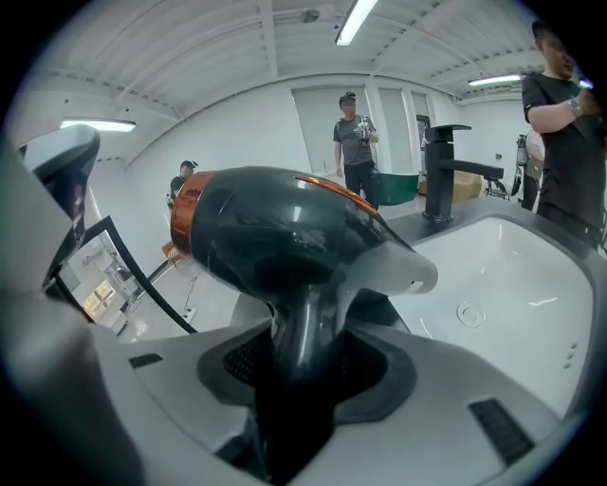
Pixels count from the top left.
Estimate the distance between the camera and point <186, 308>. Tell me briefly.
The camera is separated from point <186, 308> by 129 cm.
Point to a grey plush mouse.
I don't see a grey plush mouse.
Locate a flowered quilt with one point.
This image doesn't seem to have a flowered quilt in it.
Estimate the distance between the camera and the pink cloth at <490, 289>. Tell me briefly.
I don't see any pink cloth in this image.
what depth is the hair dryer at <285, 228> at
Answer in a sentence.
In camera coordinates, the hair dryer at <285, 228> has a depth of 6 cm.
